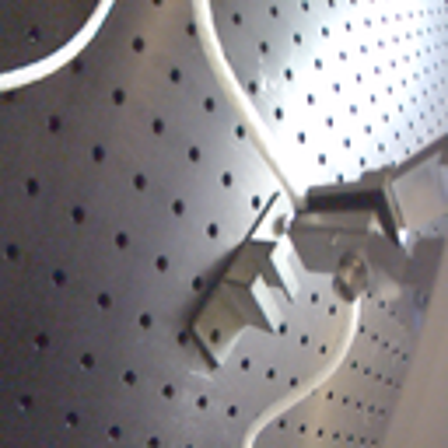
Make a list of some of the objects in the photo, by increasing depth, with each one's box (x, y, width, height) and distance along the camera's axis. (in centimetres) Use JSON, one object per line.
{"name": "white cable", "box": [0, 0, 116, 94], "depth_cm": 13.9}
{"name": "metal bracket", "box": [192, 196, 109, 168], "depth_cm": 22.4}

